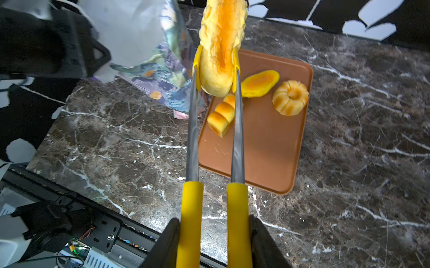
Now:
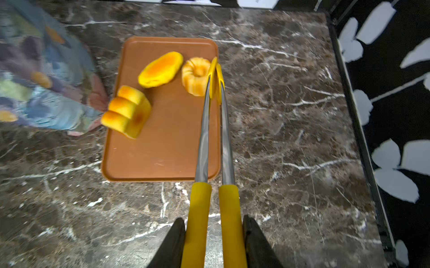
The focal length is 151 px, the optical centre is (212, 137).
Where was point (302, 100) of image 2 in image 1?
[395, 148]
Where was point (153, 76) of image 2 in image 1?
[250, 88]
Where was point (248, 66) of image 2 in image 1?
[340, 97]
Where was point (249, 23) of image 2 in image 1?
[350, 53]
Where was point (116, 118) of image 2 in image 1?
[220, 120]
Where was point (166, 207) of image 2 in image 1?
hidden
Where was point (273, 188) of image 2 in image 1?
[340, 225]
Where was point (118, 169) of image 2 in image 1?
[204, 157]
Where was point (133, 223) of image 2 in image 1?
[208, 205]
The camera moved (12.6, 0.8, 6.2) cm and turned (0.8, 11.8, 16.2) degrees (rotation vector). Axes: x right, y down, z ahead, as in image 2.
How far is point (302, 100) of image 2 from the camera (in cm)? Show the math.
In image 1: (395, 148)
Lens distortion: small
Corrected for the turn = (395, 148) rotated by (-0.8, -11.8, -16.2) degrees = (330, 110)
Parallax in x = 330 - 302 = 28 px
Pixels from centre = 330 - 212 = 118 px
Depth = (focal length × move right - pixels from centre × move ahead) / parallax = (151 × 12.6 - 118 × 6.2) / 28 = (1902.6 - 731.6) / 28 = 1171 / 28 = 41.8 cm
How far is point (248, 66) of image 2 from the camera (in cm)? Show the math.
In image 1: (340, 97)
Lens distortion: small
Corrected for the turn = (340, 97) rotated by (-0.8, -11.8, -16.2) degrees = (281, 78)
Parallax in x = 281 - 248 = 33 px
Pixels from centre = 281 - 212 = 69 px
Depth = (focal length × move right - pixels from centre × move ahead) / parallax = (151 × 12.6 - 69 × 6.2) / 33 = (1902.6 - 427.8) / 33 = 1474.8 / 33 = 44.7 cm
